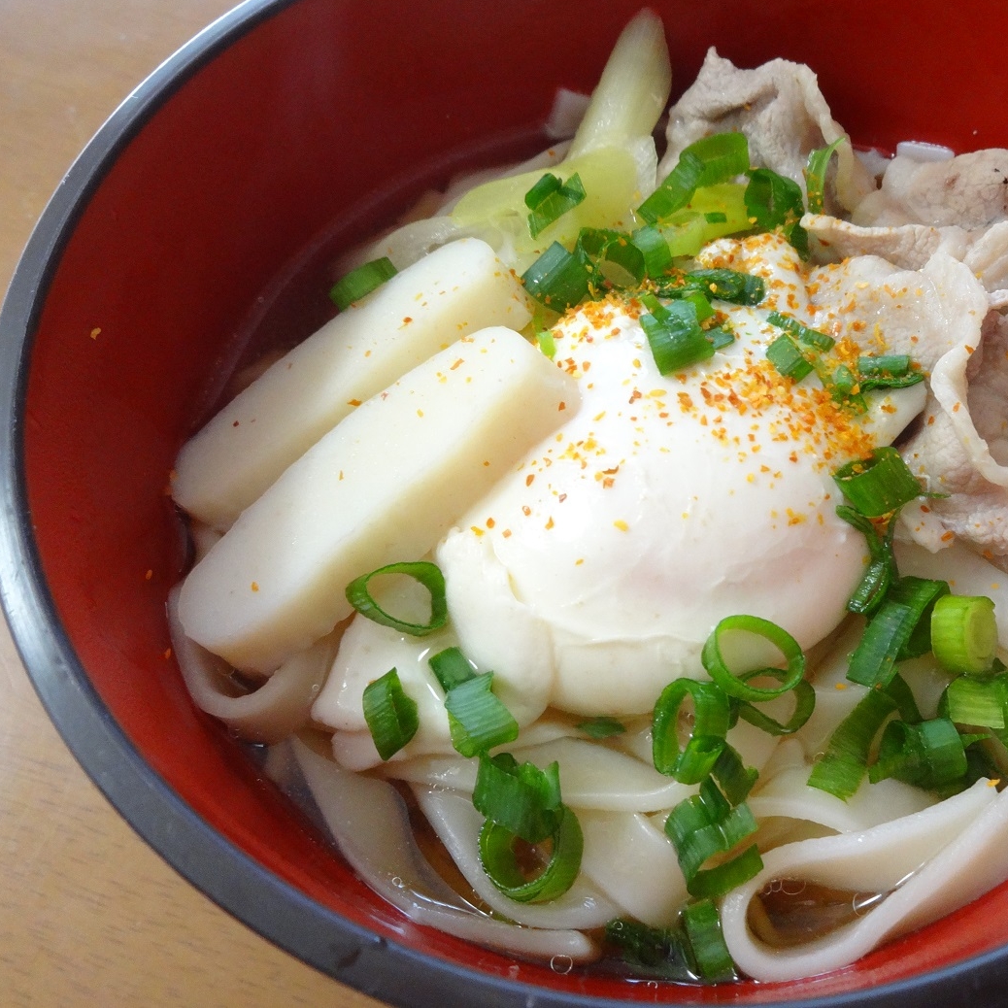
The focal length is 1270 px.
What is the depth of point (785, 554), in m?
0.141
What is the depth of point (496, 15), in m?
0.181
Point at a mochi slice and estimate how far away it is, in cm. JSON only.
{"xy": [372, 497], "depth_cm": 14.2}
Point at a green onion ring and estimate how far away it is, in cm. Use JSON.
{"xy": [547, 877], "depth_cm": 13.5}
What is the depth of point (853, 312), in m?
0.158
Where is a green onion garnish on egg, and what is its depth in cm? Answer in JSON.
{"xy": [473, 705], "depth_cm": 13.6}
